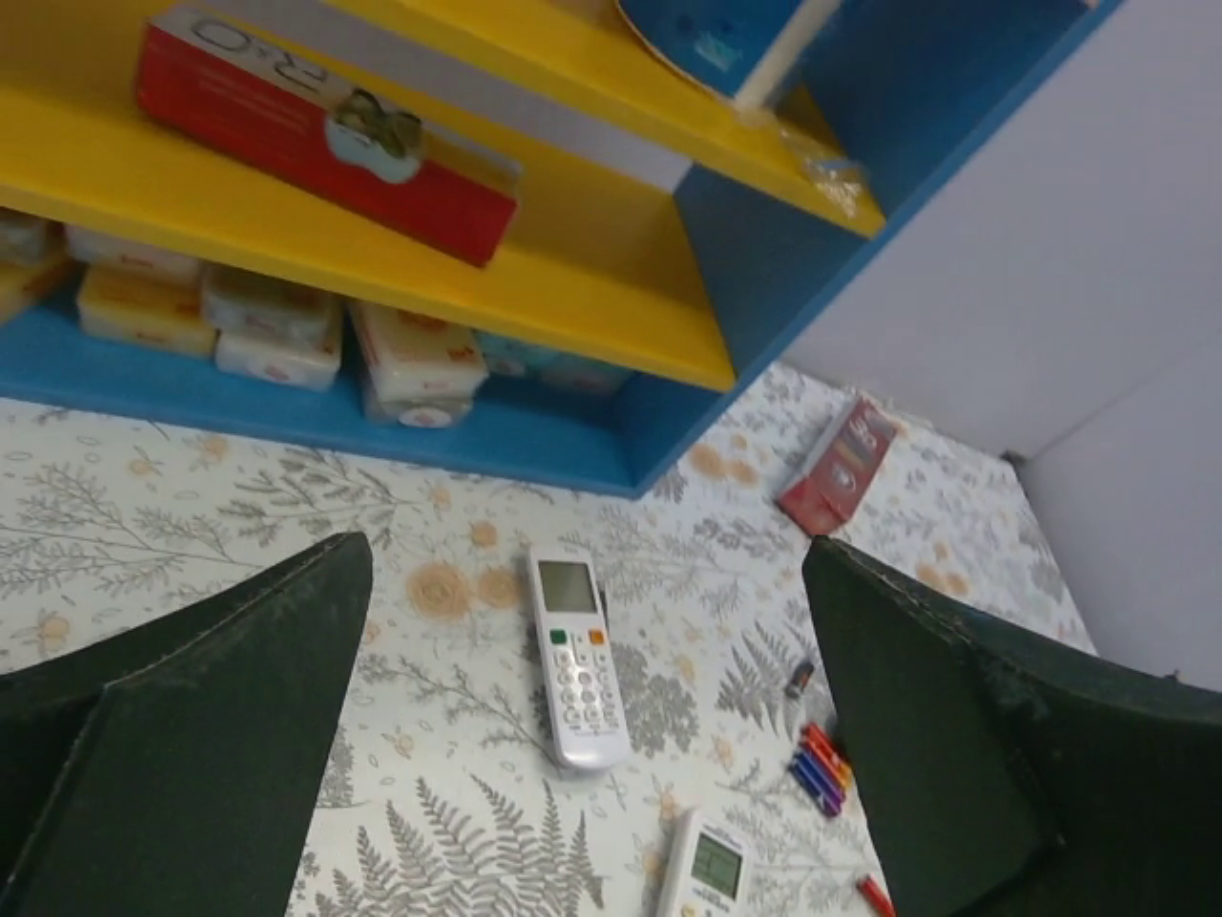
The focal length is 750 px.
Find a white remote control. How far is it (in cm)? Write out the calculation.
Position in the image: (569, 621)
Edge pixels: (558, 544), (597, 770)
Span in pixels = √((597 − 558)² + (770 − 544)²) = 229 px
True span ≈ 14.2 cm
Distance = focal length × true span ÷ span in pixels = 750 × 14.2 ÷ 229 = 46.5 cm
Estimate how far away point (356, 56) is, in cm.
53.8
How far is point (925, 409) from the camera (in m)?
0.93
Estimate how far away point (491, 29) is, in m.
0.29
